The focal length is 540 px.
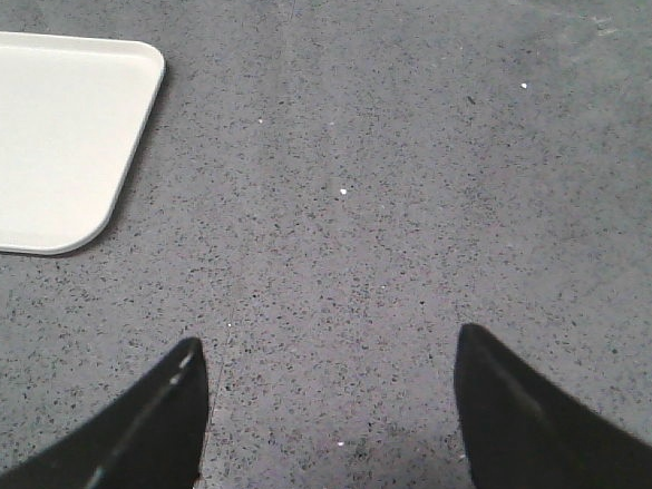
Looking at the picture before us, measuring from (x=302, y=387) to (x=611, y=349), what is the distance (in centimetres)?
18.7

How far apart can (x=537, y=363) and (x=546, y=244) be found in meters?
0.09

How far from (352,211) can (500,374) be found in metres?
0.30

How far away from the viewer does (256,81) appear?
1.550ft

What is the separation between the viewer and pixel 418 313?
34.4 centimetres

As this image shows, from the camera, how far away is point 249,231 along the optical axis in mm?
379

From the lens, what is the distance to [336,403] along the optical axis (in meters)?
0.31

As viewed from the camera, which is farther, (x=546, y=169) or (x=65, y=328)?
(x=546, y=169)

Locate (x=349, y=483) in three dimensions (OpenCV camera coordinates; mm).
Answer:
(12, 123, 288)

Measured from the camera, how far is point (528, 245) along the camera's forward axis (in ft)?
1.23

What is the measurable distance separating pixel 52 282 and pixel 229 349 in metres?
0.12

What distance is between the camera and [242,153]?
0.42 meters

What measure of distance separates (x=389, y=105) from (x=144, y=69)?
0.22 metres

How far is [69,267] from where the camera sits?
36.2 centimetres

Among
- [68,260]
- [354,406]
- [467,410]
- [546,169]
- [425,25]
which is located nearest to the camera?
[467,410]

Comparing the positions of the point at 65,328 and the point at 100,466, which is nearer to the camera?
the point at 100,466

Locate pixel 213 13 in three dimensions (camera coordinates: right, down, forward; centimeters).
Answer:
(-11.0, -22.6, 53.0)

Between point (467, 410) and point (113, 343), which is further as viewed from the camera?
point (113, 343)

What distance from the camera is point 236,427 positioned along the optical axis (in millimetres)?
304

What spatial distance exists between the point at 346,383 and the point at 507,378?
235 mm

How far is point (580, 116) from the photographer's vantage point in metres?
0.45

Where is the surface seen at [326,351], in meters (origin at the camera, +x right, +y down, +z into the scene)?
(0.000, 0.064, 0.329)

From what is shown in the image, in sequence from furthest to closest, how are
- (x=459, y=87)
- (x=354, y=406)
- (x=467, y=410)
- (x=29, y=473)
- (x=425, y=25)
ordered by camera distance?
(x=425, y=25)
(x=459, y=87)
(x=354, y=406)
(x=467, y=410)
(x=29, y=473)
